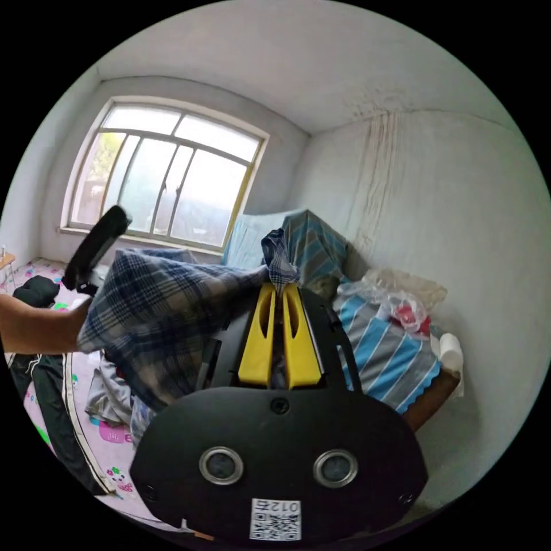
The range from the camera to point (281, 396) is 0.05 metres.
Out of point (135, 239) and point (362, 321), the one further from the camera is point (135, 239).
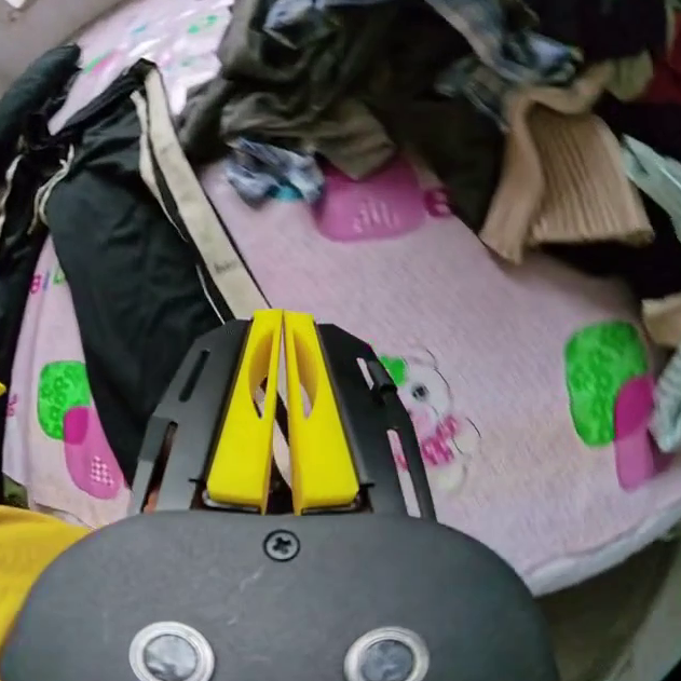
The range from the camera to point (162, 348) is 0.35 metres.
Out of point (527, 413) and point (75, 83), the one further from the camera is point (75, 83).
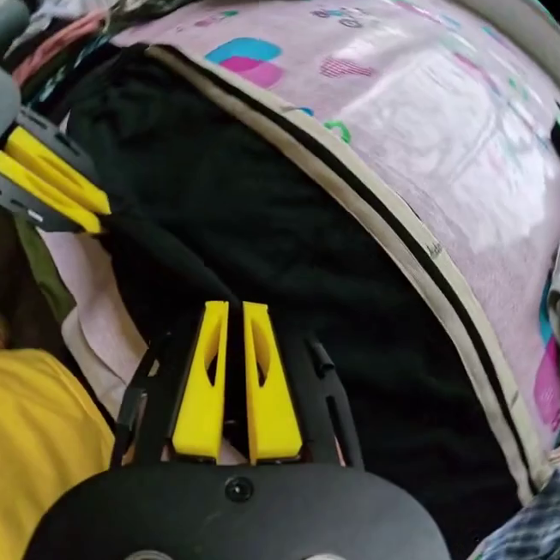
The range from the camera to point (265, 424) is 0.06 metres.
Out of point (193, 484) and point (273, 427), the one further from the camera is point (273, 427).
